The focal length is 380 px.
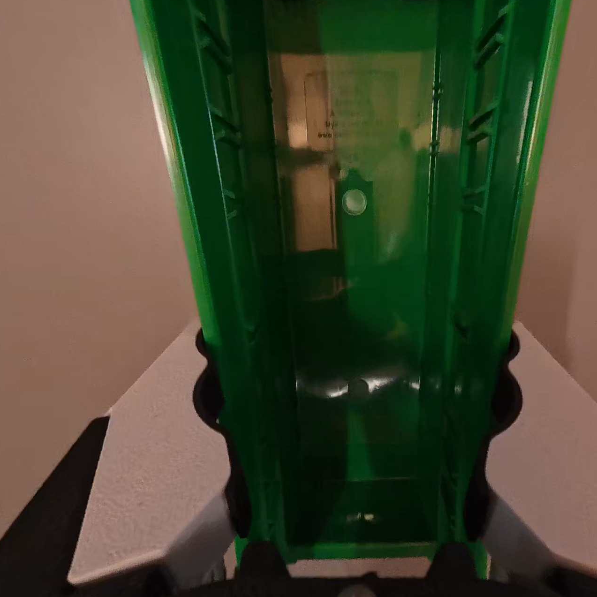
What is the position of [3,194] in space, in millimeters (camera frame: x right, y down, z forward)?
(-143, -48, 226)

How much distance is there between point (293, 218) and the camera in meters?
0.196

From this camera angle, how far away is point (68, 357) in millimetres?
246

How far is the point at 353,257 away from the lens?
0.646ft

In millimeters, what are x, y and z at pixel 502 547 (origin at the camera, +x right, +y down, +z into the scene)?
(37, 45, 58)

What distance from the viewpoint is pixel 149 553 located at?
0.059 m

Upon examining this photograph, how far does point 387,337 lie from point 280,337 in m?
0.060

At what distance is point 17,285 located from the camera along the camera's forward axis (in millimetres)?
238

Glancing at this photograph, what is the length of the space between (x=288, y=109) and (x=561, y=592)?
0.640 ft

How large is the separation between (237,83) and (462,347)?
0.127 m

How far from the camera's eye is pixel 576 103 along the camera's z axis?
17.7cm

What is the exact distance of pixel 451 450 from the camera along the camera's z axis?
0.512 feet

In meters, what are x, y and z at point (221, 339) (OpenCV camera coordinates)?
(-0.022, 0.014, 0.124)

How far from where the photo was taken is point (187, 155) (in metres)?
0.114

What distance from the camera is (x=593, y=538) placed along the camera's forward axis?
0.050 m
